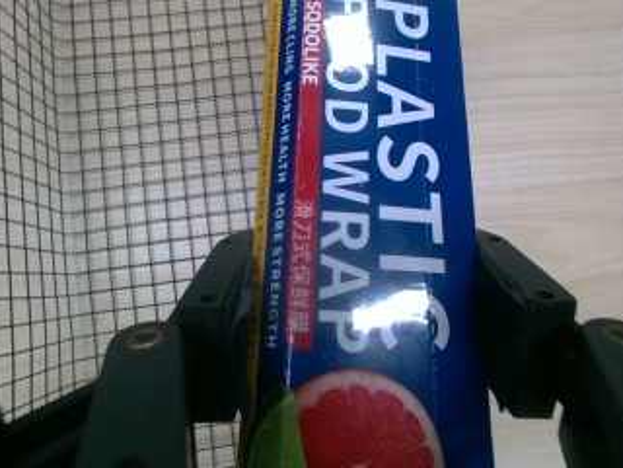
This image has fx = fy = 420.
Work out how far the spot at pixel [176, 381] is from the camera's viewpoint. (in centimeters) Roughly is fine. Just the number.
6

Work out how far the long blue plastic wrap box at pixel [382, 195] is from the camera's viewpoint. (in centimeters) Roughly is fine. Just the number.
9

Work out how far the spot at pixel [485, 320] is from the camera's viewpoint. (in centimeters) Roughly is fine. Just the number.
8

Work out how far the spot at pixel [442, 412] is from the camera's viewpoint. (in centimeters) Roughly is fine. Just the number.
8

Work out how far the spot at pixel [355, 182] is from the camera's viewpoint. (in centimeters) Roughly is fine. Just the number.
9

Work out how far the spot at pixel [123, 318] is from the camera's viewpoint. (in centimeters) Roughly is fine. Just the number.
27

